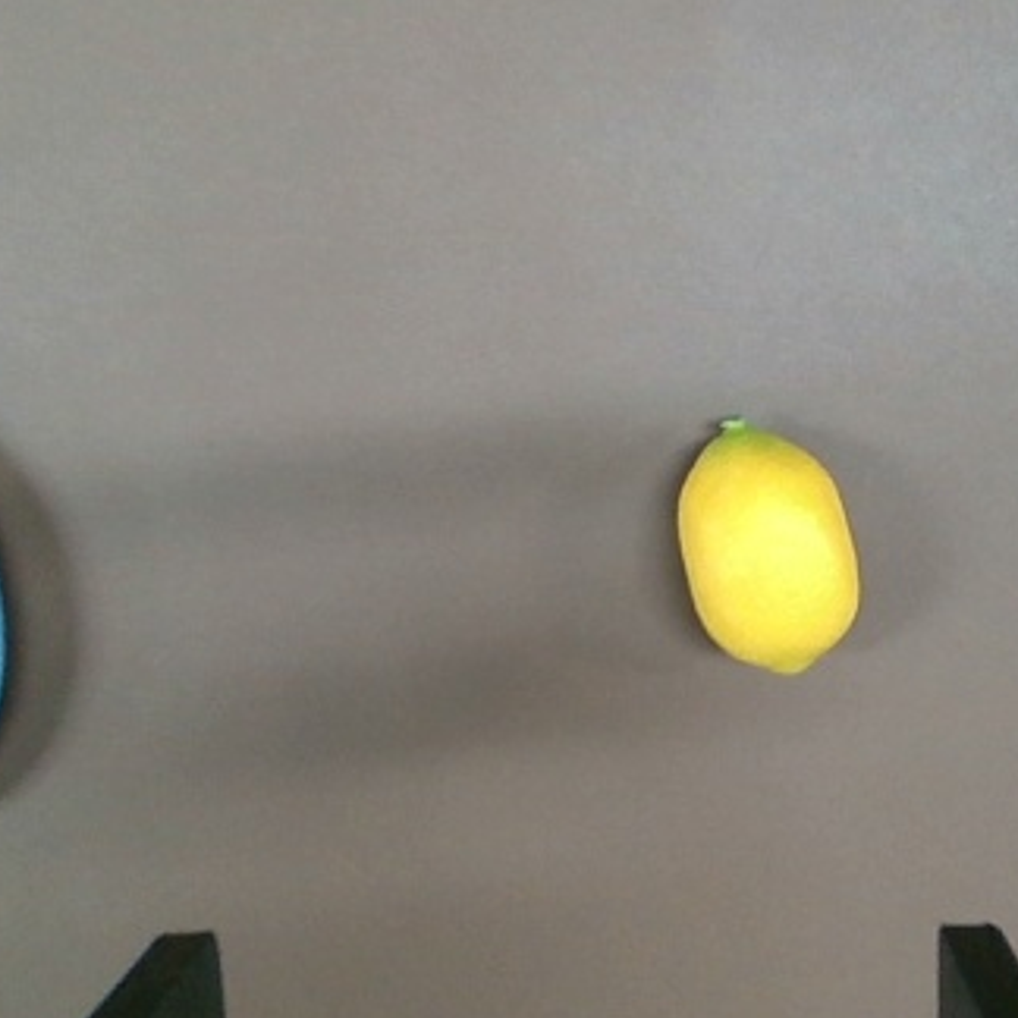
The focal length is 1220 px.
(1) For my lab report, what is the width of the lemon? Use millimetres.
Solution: 55
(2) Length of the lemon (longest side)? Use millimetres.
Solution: 90
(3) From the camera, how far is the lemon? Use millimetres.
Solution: 399
